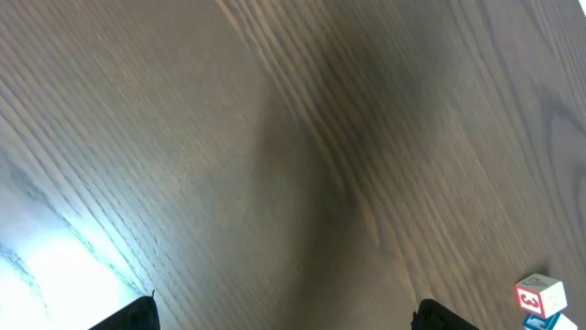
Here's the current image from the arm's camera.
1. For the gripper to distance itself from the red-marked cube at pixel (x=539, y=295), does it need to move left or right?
left
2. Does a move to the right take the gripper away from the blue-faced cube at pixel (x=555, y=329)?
nope
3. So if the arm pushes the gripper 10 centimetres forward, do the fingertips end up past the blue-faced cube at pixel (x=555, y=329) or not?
nope
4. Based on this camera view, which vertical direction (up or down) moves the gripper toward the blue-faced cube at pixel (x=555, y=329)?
down
